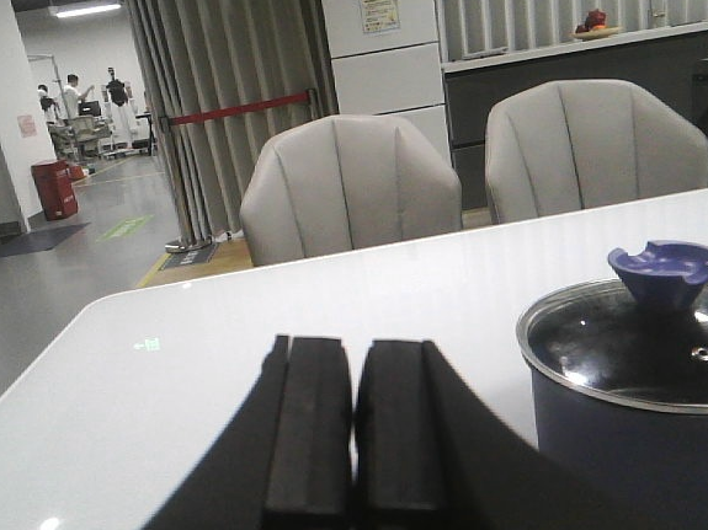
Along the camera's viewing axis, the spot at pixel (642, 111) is 121.1 centimetres out.
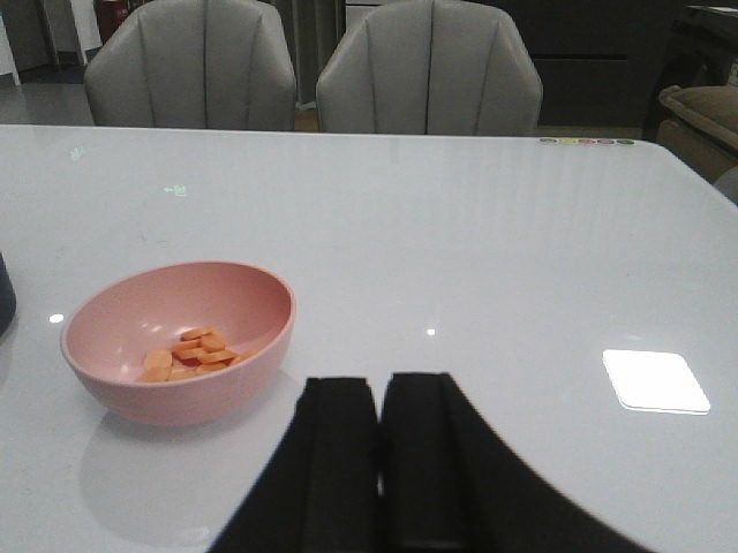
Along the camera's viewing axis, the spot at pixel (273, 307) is 38.4 centimetres out.
